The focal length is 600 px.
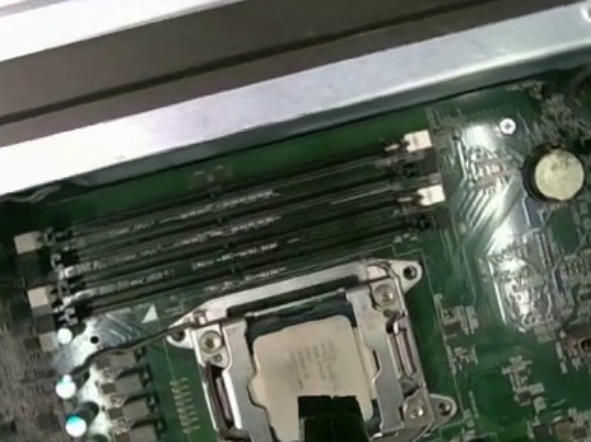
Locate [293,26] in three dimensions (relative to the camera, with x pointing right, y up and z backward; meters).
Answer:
(0.000, 0.028, -0.084)

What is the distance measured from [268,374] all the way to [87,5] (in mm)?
173

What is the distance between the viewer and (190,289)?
0.774ft

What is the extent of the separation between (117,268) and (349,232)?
91mm

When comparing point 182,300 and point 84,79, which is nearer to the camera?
point 84,79

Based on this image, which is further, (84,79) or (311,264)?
(311,264)

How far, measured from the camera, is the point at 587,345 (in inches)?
9.12

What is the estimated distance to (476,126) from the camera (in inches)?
9.39

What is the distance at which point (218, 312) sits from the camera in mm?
236

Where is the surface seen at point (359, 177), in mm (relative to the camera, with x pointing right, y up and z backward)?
(25, 17, -234)

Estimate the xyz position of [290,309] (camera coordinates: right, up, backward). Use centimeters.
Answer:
(-0.2, -3.4, -23.5)

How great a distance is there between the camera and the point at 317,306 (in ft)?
0.77

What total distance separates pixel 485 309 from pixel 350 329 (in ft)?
0.18

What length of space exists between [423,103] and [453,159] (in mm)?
25

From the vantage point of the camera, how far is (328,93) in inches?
3.38

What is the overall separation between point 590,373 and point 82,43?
0.24m

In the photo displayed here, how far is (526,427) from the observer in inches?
9.65

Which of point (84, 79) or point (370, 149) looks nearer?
point (84, 79)

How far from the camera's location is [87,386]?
0.777ft

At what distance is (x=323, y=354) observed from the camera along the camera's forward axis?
232mm

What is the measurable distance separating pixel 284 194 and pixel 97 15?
115mm
